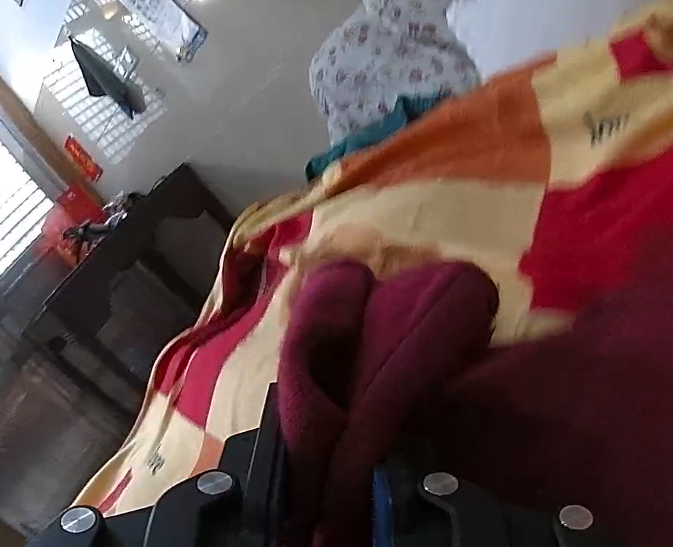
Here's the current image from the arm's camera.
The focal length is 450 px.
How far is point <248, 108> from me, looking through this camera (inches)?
56.8 in, roughly.
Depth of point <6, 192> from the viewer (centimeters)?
195.6 cm from the camera.
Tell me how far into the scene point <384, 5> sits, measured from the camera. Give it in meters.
Depth: 0.742 m.
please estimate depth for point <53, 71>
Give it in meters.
1.724 m from the camera.
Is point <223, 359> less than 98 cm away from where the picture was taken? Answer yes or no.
yes
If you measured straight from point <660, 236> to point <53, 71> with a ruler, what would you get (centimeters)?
Estimated: 239.0 cm.
